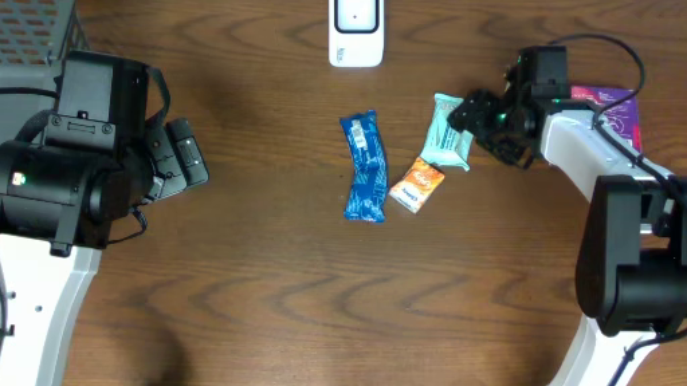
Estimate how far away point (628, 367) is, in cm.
58.4
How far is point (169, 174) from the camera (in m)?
0.58
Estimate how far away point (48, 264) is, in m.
0.39
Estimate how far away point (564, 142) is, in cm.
65.5
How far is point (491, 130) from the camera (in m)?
0.86
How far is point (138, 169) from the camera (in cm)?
51.4
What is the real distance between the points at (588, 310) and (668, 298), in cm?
6.4
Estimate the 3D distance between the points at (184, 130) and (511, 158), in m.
0.51
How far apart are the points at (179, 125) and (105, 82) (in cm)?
15.8
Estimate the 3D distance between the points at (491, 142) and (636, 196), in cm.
37.8
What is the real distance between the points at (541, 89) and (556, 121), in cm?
10.3
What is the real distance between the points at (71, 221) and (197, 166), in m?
0.22
